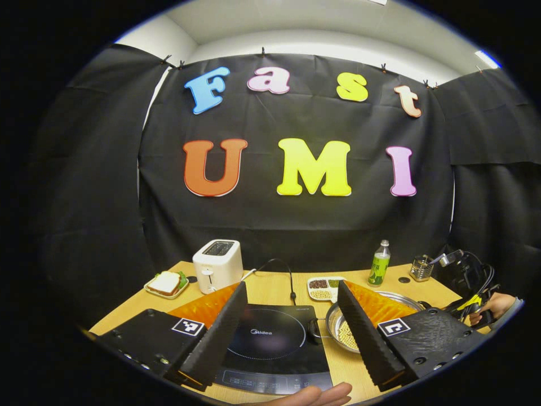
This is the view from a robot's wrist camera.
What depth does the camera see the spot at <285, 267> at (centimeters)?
77.8 cm
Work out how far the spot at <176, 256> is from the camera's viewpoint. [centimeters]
80.7 cm
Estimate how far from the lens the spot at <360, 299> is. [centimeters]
9.7 cm
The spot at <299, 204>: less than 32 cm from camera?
nope
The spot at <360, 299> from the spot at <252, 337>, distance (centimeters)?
32.1 cm
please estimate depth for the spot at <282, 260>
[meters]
0.780 m
